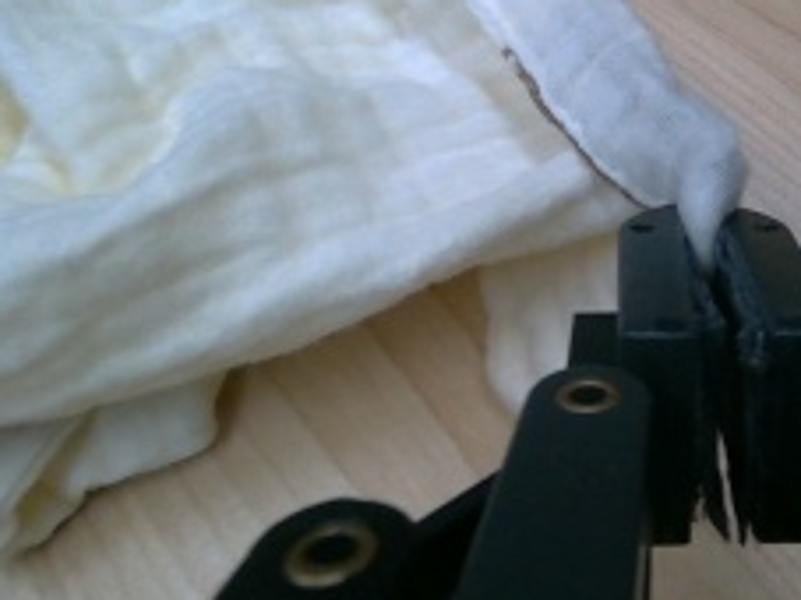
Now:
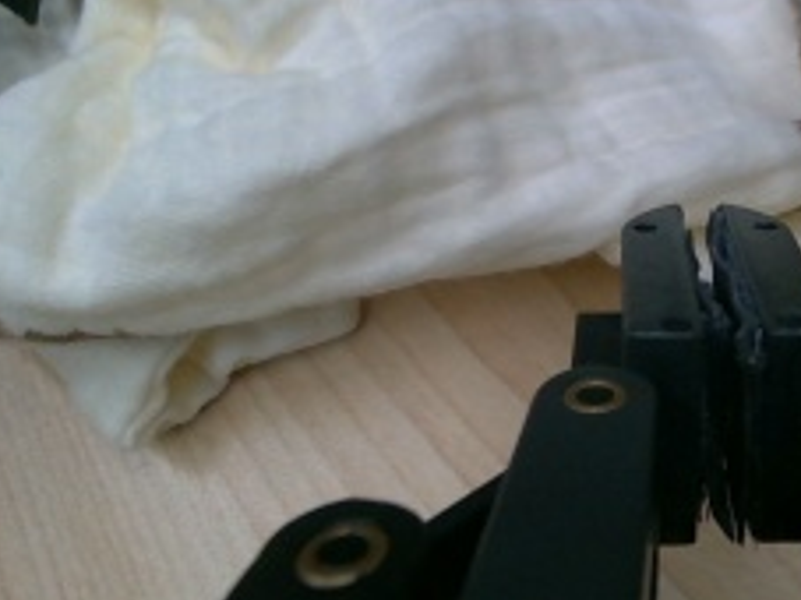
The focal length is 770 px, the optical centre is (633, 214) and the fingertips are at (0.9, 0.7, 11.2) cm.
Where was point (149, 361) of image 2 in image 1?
out of view
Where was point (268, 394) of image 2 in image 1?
[137, 514]
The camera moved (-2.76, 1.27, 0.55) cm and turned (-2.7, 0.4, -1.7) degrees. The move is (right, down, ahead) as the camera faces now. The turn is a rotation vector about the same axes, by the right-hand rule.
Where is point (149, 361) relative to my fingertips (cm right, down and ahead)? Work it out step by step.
Match in image 1: out of view, so can't triangulate
Estimated depth ~ 12.6 cm
Right of the camera = (x - centre x) * depth / focal length = (149 - 633) * 12.6 / 770 = -7.9 cm
Down from the camera = (y - centre y) * depth / focal length = (361 - 214) * 12.6 / 770 = 2.4 cm
From the fingertips = (right, down, depth) - fingertips = (-7.9, 2.4, 12.6) - (0.9, 0.7, 11.2) = (-8.8, 1.7, 1.4) cm
Is that point where the fingertips would close? no
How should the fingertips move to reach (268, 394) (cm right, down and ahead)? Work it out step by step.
Match in image 1: (137, 514)
Lens distortion: small
Without the rotation = (137, 514) rotated by (2.7, -0.4, 1.7) degrees = (130, 460)
Disparity in x = 130 - 268 = -138 px
Pixels from centre = 130 - 633 = -503 px
Depth = (focal length * move right - pixels from centre * move ahead) / disparity = (770 * (-2.76) - (-503) * 0.55) / (-138) = (-2125.2 - (-276.65)) / (-138) = -1848.55 / (-138) = 13.4 cm
Right of the camera = (x - centre x) * depth / focal length = (268 - 633) * 13.4 / 770 = -6.4 cm
Down from the camera = (y - centre y) * depth / focal length = (394 - 214) * 13.4 / 770 = 3.1 cm
From the fingertips = (right, down, depth) - fingertips = (-6.4, 3.1, 13.4) - (0.9, 0.7, 11.2) = (-7.3, 2.4, 2.2) cm
Is that point where the fingertips would close? no
